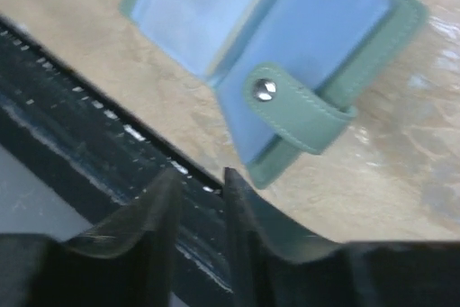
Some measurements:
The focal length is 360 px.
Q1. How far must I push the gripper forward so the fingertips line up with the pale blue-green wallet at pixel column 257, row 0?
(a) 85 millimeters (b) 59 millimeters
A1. (a)

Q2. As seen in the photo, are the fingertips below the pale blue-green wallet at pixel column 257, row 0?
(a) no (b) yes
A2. (b)

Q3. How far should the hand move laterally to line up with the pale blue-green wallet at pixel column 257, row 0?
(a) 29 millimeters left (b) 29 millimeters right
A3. (b)

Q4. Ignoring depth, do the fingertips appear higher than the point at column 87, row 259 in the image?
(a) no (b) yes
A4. (b)

